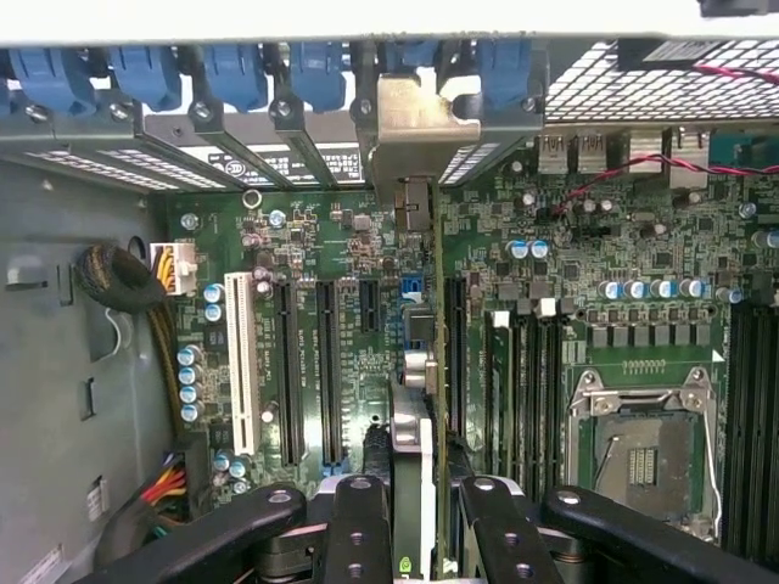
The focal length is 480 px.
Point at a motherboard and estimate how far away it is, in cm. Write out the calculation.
Location: (588, 303)
Opposite edges: (177, 309), (729, 350)
Apparent size = √((729 − 177)² + (350 − 309)²) = 554 px
Real size ≈ 27.5 cm
Distance = focal length × real size / apparent size = 480 × 27.5 / 554 = 23.8 cm
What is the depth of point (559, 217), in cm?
21.3
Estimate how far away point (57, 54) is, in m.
0.10
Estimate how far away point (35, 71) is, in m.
0.10
